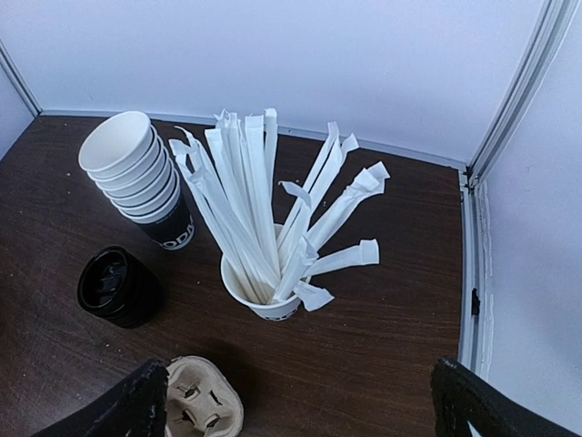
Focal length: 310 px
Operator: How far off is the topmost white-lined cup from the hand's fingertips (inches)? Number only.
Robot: 12.3
